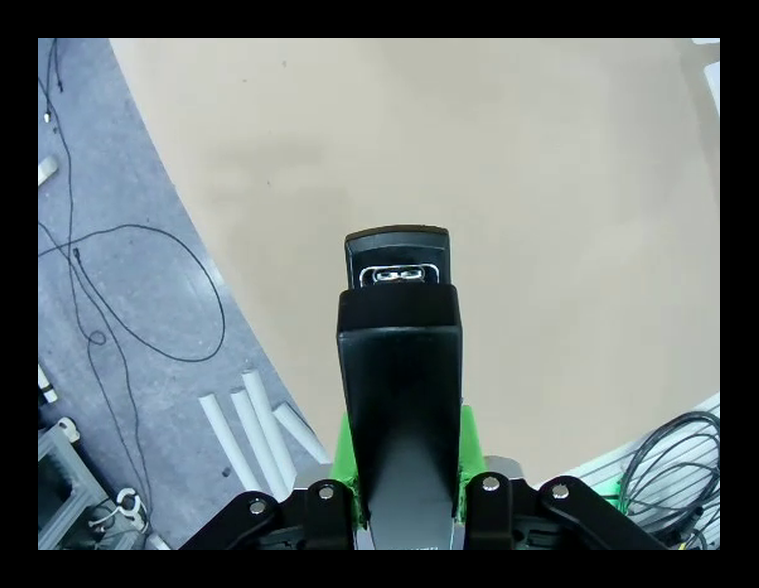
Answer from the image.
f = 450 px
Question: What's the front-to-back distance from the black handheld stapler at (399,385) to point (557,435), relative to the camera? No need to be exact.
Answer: 0.30 metres

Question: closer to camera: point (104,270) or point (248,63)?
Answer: Point (248,63)

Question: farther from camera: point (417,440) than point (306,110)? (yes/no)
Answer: No

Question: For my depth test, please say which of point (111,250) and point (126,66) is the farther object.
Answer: Point (111,250)

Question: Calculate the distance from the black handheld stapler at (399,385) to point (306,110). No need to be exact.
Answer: 0.28 metres

